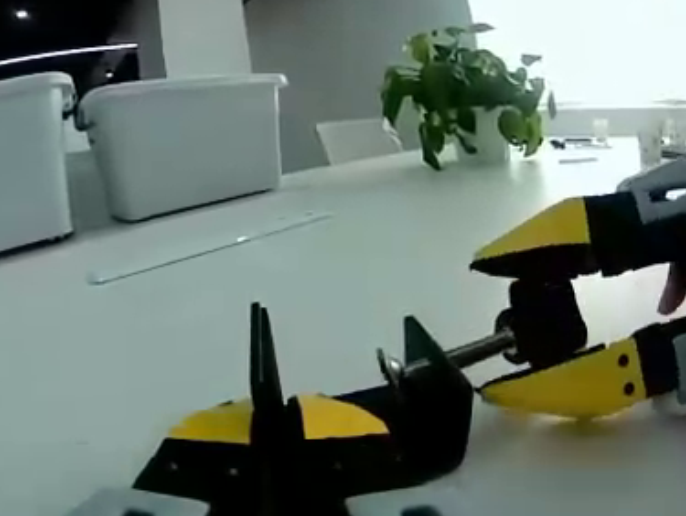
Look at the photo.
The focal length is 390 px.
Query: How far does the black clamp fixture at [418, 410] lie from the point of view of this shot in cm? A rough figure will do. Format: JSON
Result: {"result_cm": 10}
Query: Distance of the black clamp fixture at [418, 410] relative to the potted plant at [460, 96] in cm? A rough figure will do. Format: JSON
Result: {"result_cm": 76}
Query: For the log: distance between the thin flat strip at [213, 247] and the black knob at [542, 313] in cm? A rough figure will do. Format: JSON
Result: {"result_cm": 35}
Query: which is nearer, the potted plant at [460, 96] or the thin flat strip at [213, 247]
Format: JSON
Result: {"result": "thin flat strip"}
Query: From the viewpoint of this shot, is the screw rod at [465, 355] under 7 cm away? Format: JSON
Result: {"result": false}
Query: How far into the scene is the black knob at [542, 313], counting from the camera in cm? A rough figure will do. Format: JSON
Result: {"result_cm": 12}
